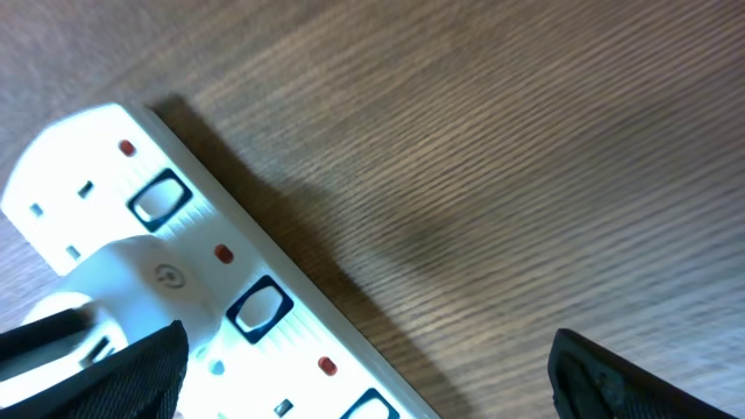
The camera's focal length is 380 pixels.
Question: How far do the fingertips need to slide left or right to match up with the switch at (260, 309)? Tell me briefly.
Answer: 39 millimetres to the left, more or less.

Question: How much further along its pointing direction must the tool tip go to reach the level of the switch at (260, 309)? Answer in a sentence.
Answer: It's 35 millimetres.

